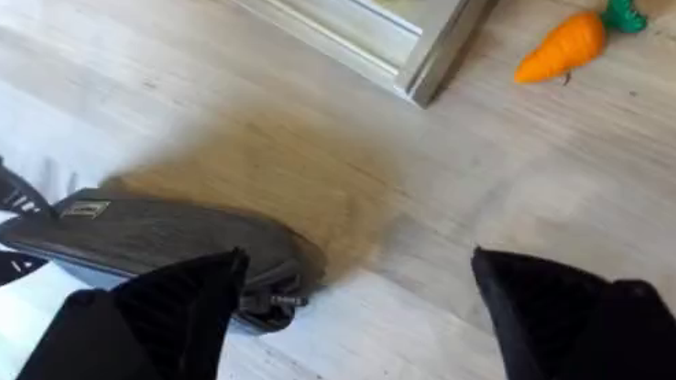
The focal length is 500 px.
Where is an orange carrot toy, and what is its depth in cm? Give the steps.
Position in the image: (573, 44)
Edges: (566, 21), (590, 61)
Size in pixels = √((590 − 566)² + (61 − 21)²) = 47 px
True size ≈ 2.8 cm
Depth = focal length × true size ÷ size in pixels = 500 × 2.8 ÷ 47 = 29.8 cm
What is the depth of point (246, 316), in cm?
33.4
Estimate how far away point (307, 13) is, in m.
0.358
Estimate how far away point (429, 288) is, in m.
0.358
